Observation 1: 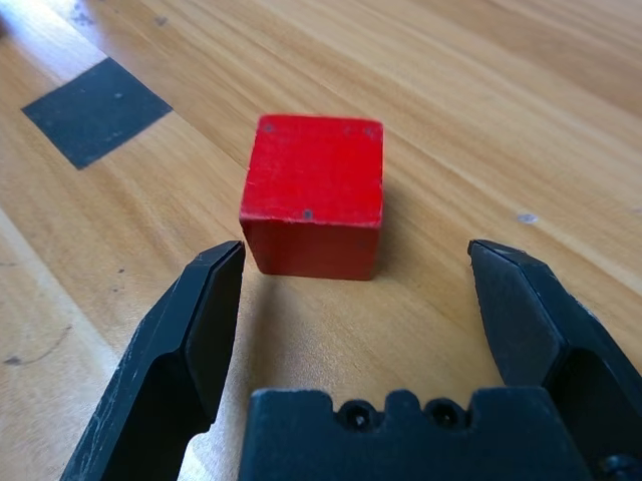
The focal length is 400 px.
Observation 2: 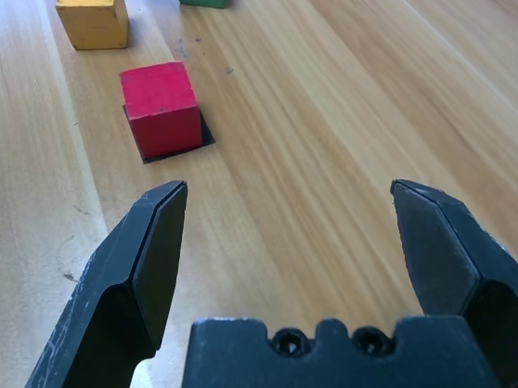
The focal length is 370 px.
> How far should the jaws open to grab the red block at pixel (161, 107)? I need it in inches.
about 1.6 inches
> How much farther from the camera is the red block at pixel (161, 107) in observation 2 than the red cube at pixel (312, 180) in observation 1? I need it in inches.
3.9 inches
